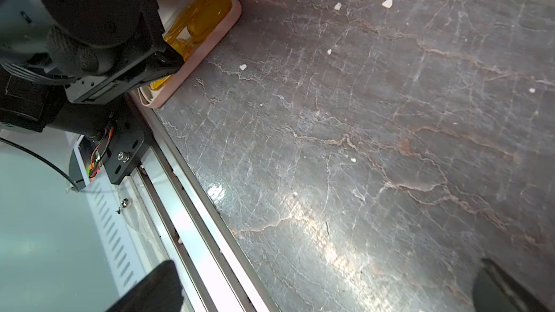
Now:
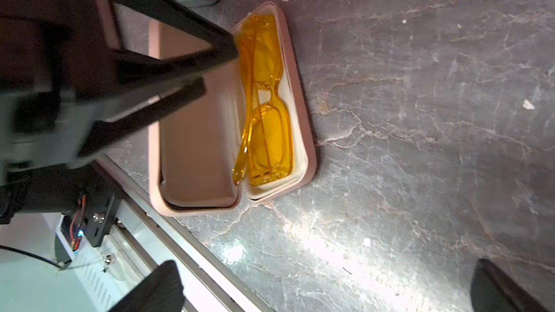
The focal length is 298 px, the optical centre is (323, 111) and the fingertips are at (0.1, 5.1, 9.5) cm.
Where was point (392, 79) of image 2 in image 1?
[499, 150]
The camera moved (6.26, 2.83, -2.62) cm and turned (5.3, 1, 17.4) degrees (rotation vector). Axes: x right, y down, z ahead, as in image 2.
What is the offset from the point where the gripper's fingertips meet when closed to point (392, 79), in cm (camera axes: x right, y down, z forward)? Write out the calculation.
Match in image 1: (499, 150)
Lens distortion: small
Corrected for the turn = (499, 150) rotated by (-5.3, -1, -17.4) degrees = (501, 123)
Disparity in x = 501 − 392 = 109 px
Pixels from centre = 501 − 323 = 178 px
Depth = (focal length × move right − pixels from centre × move ahead) / disparity = (298 × 6.26 − 178 × (-2.62)) / 109 = (1865.48 − (-466.36)) / 109 = 2331.84 / 109 = 21.4 cm
Right of the camera = (x − centre x) × depth / focal length = (392 − 323) × 21.4 / 298 = 5.0 cm
Down from the camera = (y − centre y) × depth / focal length = (79 − 111) × 21.4 / 298 = -2.3 cm
Offset = (right, down, depth) − fingertips = (5.0, -2.3, 21.4) − (0.1, 5.1, 9.5) = (4.9, -7.4, 11.9) cm
Is that point where the fingertips would close? no
